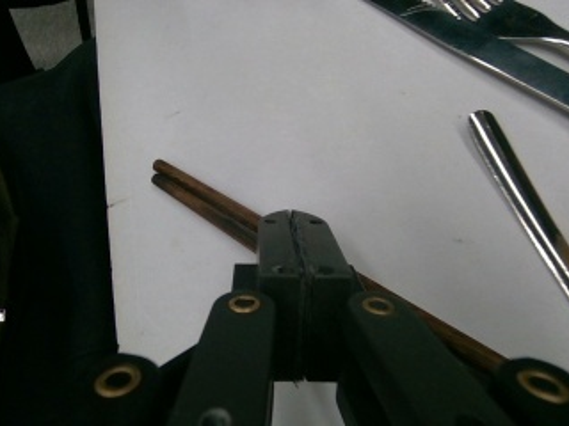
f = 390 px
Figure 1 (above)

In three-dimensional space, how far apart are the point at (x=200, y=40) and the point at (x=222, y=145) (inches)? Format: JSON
{"answer_in": 2.4}
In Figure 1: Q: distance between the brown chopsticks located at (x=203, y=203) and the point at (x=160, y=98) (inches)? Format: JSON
{"answer_in": 2.2}
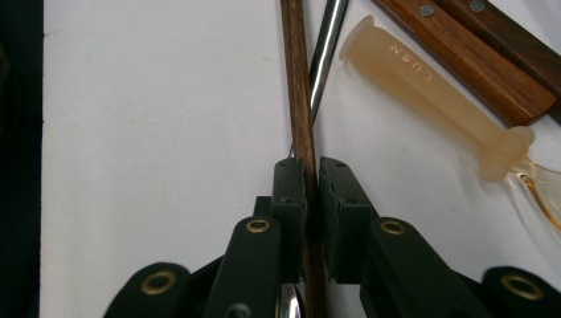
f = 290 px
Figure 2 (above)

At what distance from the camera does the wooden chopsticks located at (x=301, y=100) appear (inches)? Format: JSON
{"answer_in": 4.7}
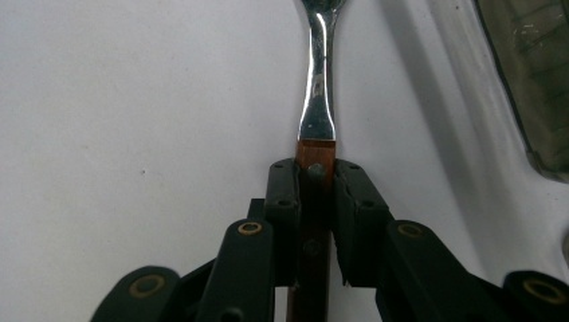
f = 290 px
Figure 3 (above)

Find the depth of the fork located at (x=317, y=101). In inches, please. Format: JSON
{"answer_in": 3.7}
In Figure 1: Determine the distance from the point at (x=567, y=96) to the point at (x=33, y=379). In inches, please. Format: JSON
{"answer_in": 9.5}
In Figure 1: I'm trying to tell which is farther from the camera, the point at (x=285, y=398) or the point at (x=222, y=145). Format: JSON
{"answer": "point at (x=222, y=145)"}
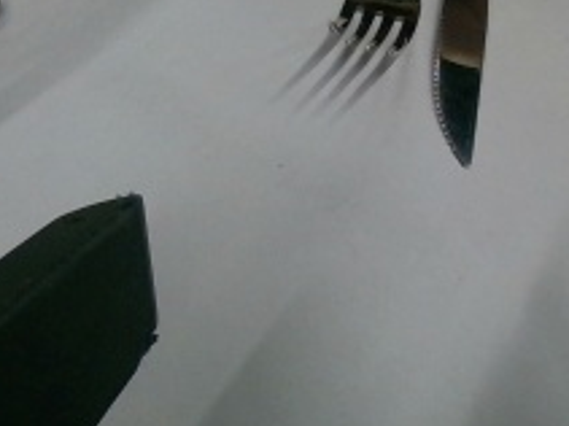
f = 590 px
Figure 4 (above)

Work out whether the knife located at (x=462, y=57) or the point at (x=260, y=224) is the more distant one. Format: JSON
{"answer": "knife located at (x=462, y=57)"}
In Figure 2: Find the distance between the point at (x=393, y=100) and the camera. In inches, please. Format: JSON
{"answer_in": 4.8}
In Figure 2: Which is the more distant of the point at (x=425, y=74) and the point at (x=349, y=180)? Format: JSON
{"answer": "point at (x=425, y=74)"}
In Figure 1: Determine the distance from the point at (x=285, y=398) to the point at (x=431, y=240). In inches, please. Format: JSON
{"answer_in": 2.5}
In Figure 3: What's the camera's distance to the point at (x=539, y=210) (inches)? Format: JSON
{"answer_in": 4.3}
